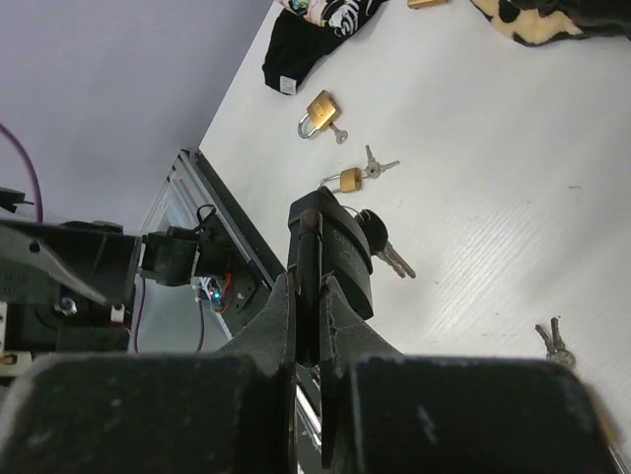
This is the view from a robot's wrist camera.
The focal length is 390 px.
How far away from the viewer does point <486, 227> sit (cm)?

39.5 cm

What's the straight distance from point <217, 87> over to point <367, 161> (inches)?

17.7 in

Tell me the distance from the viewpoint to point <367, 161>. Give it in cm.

50.6 cm

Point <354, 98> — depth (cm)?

53.4 cm

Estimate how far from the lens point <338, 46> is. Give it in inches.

22.2 in

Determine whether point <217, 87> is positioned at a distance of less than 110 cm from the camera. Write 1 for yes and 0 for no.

1

